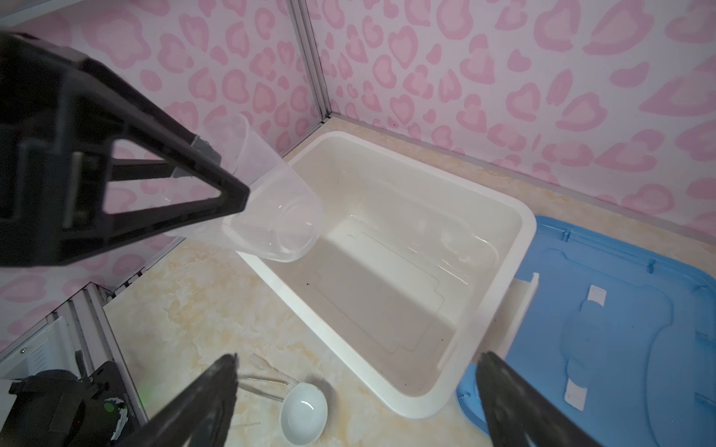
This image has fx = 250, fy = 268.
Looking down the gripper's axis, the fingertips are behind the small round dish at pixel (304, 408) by 14.1 centimetres.
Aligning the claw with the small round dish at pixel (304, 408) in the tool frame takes 6.9 centimetres to the left and 28.3 centimetres down.
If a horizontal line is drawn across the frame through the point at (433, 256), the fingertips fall below it.
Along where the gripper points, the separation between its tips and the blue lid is 15.1 centimetres.
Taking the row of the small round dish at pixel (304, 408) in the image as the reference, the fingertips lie above it.
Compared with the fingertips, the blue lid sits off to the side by 35.4 centimetres to the right.
